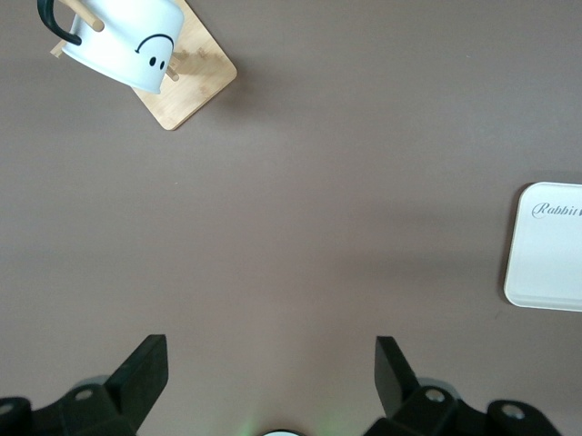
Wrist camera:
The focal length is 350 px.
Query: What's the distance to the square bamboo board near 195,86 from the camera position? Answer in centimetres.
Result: 58.6
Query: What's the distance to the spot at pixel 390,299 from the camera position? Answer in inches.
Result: 25.2
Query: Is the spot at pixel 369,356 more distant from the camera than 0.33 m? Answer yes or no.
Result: yes
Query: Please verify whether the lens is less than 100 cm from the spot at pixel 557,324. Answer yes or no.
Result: yes
